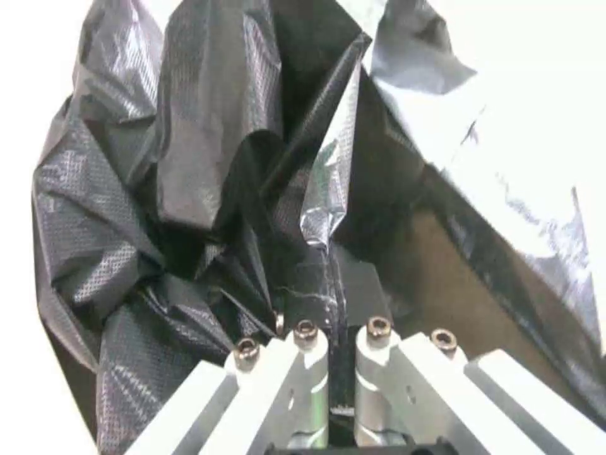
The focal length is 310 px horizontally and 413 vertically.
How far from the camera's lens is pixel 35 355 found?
22.4cm

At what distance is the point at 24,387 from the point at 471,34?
1.443 ft

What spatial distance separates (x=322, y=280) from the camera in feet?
0.314

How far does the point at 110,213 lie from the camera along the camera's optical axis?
0.107 metres

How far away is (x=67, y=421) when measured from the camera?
243 mm

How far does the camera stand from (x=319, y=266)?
0.100 m

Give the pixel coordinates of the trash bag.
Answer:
(189,158)

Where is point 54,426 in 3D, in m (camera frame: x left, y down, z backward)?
(0.197, 0.116, -0.241)

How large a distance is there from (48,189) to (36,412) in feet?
0.692

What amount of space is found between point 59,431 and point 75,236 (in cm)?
21.8

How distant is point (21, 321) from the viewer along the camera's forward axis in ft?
0.705

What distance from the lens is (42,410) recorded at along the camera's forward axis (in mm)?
235

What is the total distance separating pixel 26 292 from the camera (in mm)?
213

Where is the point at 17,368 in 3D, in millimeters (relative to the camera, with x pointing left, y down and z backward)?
(206, 74, -221)
